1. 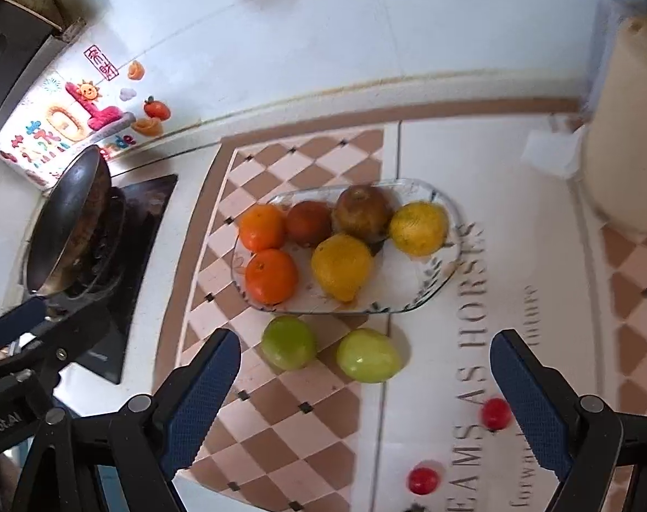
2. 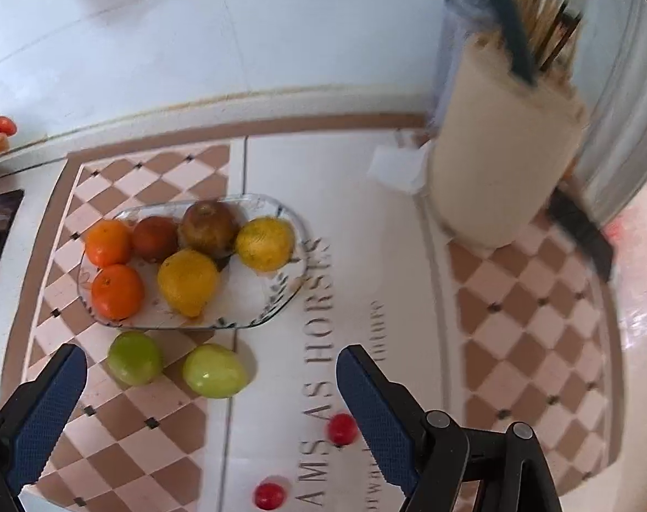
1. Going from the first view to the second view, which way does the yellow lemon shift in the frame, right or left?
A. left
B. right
A
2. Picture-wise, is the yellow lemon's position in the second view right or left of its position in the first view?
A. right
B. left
B
